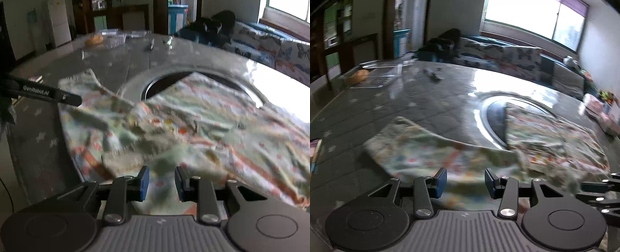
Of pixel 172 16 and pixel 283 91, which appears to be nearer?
pixel 283 91

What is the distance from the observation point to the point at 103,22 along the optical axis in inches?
126.88

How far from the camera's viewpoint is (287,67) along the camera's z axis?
119.8 centimetres

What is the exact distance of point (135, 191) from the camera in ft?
0.281

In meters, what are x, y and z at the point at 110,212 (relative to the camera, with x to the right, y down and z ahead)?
(-0.018, 0.035, 0.058)

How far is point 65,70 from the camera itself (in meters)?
0.450

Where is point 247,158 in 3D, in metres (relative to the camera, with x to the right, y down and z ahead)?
(0.127, 0.045, 0.197)

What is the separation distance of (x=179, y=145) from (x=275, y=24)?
2.333 m

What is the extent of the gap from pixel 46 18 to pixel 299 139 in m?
4.847

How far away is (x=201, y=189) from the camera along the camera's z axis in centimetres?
7.7

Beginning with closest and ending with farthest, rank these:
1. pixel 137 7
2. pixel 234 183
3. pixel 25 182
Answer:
1. pixel 234 183
2. pixel 25 182
3. pixel 137 7

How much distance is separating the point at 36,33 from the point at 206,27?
163.26 inches

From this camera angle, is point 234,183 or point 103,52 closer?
point 234,183

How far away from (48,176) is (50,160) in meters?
0.029

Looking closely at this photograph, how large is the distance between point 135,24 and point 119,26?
0.447 metres

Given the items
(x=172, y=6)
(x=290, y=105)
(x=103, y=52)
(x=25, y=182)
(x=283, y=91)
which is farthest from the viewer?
(x=172, y=6)

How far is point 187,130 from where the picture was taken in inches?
9.63

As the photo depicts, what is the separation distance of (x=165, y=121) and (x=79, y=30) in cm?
460.5

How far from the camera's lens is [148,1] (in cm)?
217.7

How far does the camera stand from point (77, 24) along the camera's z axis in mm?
3430

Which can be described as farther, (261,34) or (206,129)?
(261,34)

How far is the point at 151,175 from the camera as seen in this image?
0.173 m

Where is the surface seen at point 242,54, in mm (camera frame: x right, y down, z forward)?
(890, -742, 1400)
